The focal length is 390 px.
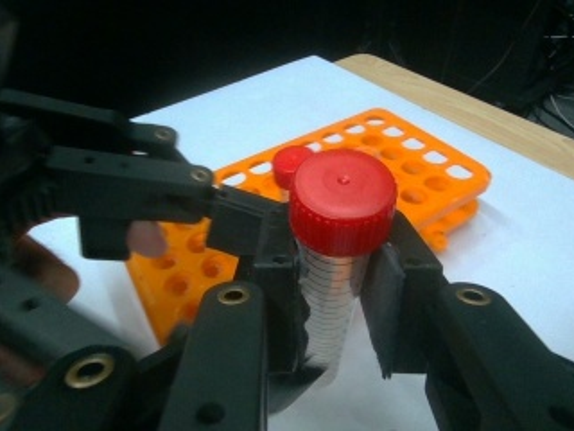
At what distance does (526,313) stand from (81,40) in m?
0.915

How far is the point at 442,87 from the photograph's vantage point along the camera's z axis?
1.669 feet

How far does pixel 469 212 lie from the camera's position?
28.5 centimetres

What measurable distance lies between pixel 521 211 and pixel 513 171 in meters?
0.053

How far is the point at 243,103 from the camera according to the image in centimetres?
46.5

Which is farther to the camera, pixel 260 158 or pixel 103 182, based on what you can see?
pixel 260 158

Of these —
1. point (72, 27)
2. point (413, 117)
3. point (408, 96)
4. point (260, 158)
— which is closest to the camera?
point (260, 158)

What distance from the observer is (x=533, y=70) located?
56.13 inches

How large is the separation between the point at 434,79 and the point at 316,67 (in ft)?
3.695

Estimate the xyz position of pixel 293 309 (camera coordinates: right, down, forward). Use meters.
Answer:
(0.001, 0.018, 0.076)

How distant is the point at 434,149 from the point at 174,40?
87.2 centimetres

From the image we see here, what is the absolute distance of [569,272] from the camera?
26.4cm

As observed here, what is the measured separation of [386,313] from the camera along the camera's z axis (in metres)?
0.079

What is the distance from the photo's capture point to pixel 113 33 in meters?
0.850

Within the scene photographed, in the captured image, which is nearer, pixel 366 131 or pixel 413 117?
pixel 366 131

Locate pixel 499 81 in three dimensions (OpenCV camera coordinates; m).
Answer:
(0.775, -0.487, 1.402)

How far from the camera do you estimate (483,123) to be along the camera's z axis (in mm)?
440
